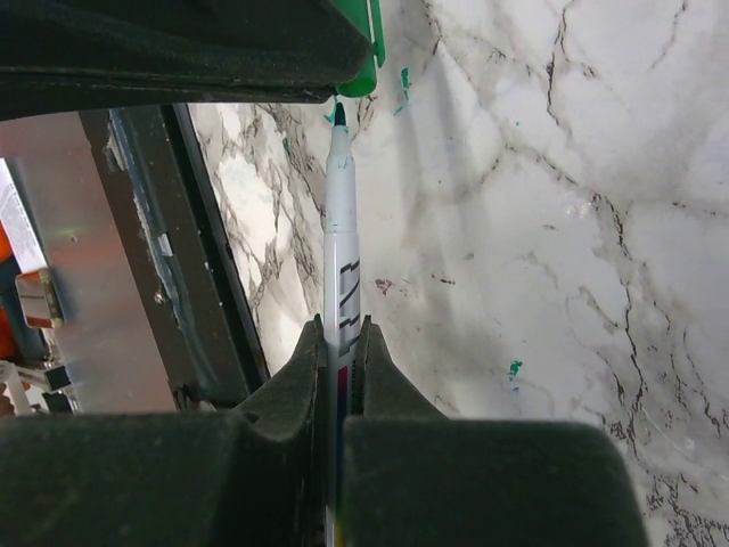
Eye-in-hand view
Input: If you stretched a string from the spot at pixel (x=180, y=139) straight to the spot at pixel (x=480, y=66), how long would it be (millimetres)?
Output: 204 millimetres
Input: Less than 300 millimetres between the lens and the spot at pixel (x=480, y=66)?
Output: yes
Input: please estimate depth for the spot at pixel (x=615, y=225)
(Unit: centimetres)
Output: 12.1 centimetres
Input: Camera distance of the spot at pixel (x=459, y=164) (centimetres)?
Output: 14.7 centimetres
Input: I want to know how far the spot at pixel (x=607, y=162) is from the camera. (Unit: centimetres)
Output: 11.8 centimetres
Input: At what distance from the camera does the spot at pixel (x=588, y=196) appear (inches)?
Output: 4.9 inches
